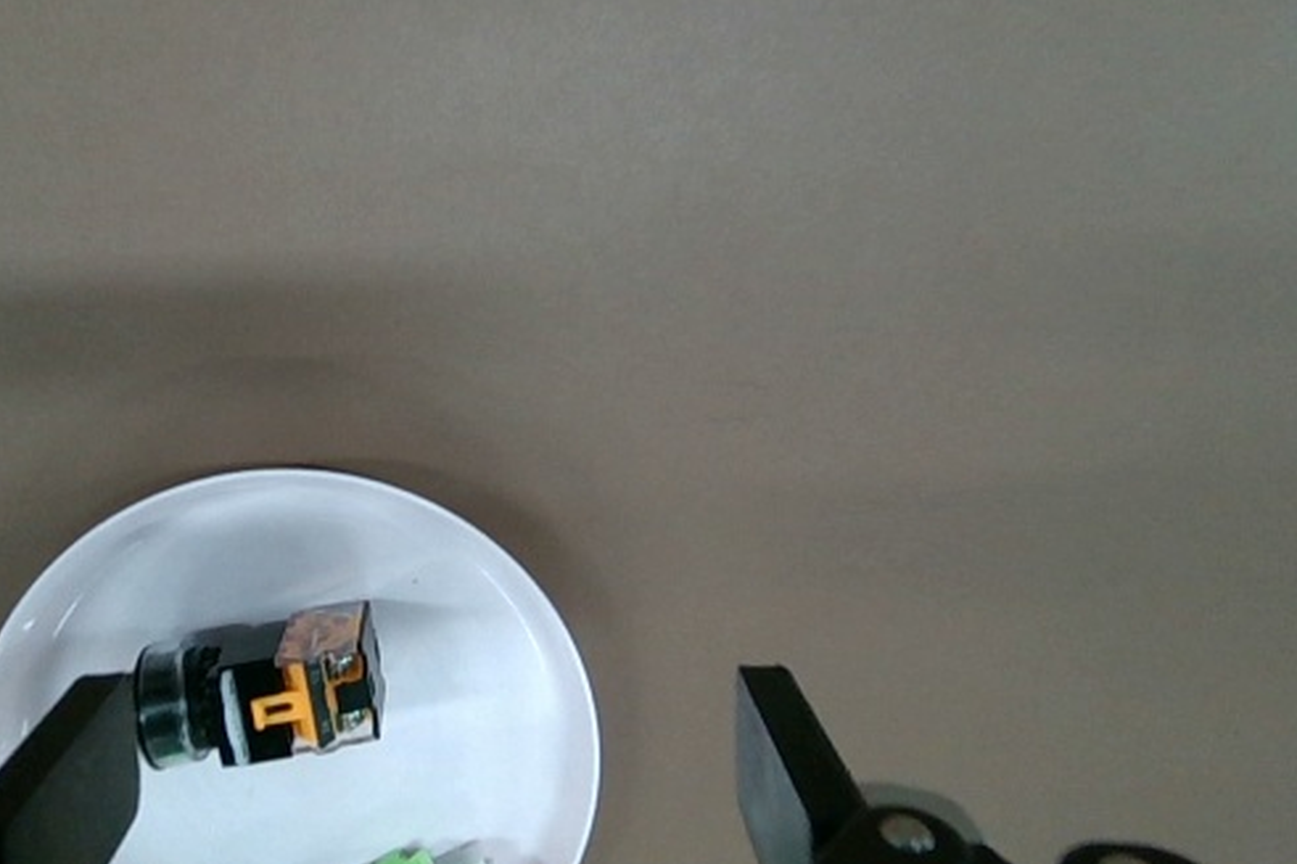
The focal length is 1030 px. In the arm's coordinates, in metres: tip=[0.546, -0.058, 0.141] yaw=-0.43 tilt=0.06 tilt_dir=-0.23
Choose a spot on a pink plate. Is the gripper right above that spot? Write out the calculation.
Pink plate: at (497, 603)
Spot straight below the gripper: (433, 463)
Error right in the image ≈ 0.019 m
Error up in the image ≈ -0.043 m
Image right, in the arm's axes = (cos(yaw), sin(yaw)) = (cos(-0.43), sin(-0.43)) = (0.909, -0.417)
Image up, in the arm's axes = (-sin(yaw), cos(yaw)) = (0.417, 0.909)
Move = error right × image right + error up × image up = 0.019 × (0.909, -0.417) + (-0.043) × (0.417, 0.909) = (-0.001, -0.047) m
Target = tip + move = (0.546, -0.058) + (-0.001, -0.047) = (0.545, -0.105) m
Length of the move = √((-0.001)² + (-0.047)²) = 0.047 m
Lined up (within 0.02 m)? 0.047 ≥ 0.02, so no
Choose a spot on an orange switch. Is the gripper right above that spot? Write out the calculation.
Orange switch: at (268, 696)
Spot straight below the gripper: (433, 463)
Error right in the image ≈ -0.046 m
Error up in the image ≈ -0.056 m
Image right, in the arm's axes = (cos(yaw), sin(yaw)) = (cos(-0.43), sin(-0.43)) = (0.909, -0.417)
Image up, in the arm's axes = (-sin(yaw), cos(yaw)) = (0.417, 0.909)
Move = error right × image right + error up × image up = -0.046 × (0.909, -0.417) + (-0.056) × (0.417, 0.909) = (-0.065, -0.032) m
Target = tip + move = (0.546, -0.058) + (-0.065, -0.032) = (0.481, -0.090) m
Length of the move = √((-0.065)² + (-0.032)²) = 0.072 m
Lined up (within 0.02 m)? 0.072 ≥ 0.02, so no
